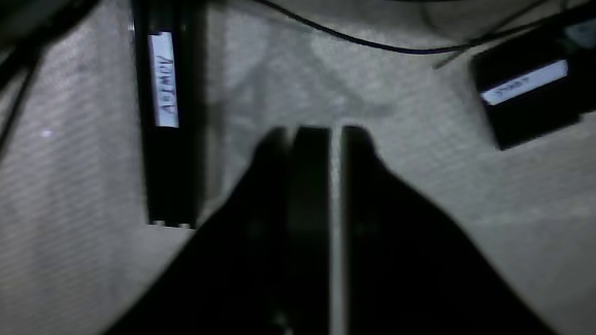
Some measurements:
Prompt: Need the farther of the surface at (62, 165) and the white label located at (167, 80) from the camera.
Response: It's the surface at (62, 165).

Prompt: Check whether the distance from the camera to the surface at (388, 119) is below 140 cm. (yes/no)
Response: yes

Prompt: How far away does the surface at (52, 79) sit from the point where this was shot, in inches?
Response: Looks like 24.0 in.

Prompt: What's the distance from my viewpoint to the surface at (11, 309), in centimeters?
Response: 78.0 cm.

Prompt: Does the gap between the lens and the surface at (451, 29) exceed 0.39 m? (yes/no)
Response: yes

